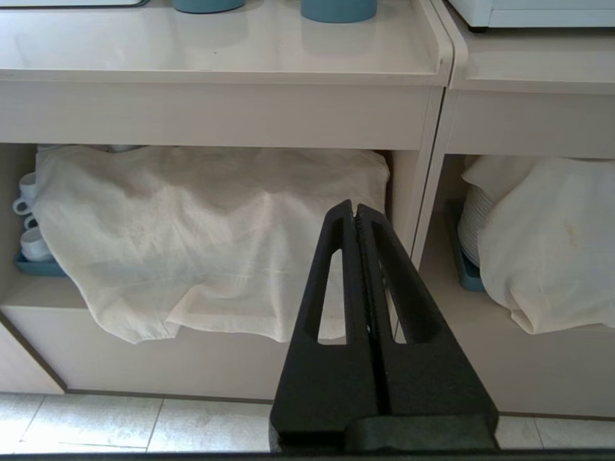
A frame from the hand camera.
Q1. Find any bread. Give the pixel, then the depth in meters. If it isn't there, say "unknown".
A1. unknown

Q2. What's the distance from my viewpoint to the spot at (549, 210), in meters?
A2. 0.716m

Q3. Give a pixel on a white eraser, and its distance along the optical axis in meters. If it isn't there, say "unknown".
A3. unknown

